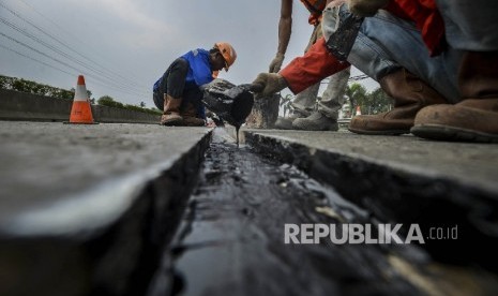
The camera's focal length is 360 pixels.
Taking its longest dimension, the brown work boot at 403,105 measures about 0.3 metres.
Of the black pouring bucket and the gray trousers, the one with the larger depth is the gray trousers.
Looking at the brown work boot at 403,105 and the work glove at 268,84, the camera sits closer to the brown work boot.
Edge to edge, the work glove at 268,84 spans 0.1 metres.
